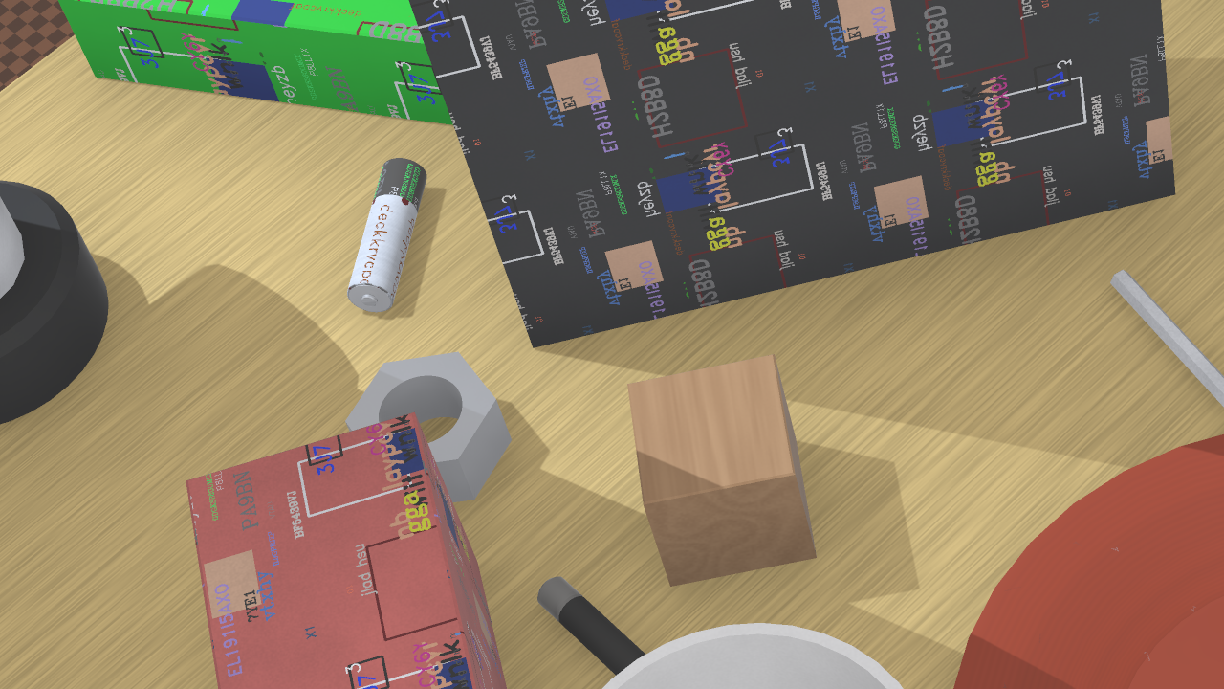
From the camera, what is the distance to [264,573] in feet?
2.488

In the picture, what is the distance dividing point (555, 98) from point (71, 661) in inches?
8.40

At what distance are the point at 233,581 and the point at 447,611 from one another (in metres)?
0.059

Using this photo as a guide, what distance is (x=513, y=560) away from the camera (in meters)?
0.836

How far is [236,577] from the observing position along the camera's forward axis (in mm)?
759

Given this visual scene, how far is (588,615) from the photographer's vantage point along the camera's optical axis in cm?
80.8

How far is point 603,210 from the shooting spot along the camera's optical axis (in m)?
0.838

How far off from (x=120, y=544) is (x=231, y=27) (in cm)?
17.6

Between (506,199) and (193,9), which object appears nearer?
(506,199)

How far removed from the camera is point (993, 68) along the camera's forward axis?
2.678ft

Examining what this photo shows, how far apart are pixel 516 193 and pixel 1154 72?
180 millimetres

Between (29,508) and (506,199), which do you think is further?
(29,508)

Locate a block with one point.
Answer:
(720, 471)

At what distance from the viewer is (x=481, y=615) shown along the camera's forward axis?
799 millimetres

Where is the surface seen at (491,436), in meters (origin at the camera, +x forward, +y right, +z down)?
(0.850, -0.035, 0.026)

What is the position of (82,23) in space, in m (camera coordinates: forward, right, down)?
(0.966, -0.172, -0.104)

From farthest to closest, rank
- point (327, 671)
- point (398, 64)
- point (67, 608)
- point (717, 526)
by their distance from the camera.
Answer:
point (398, 64) > point (67, 608) > point (717, 526) > point (327, 671)

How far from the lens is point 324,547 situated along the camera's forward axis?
2.492 feet
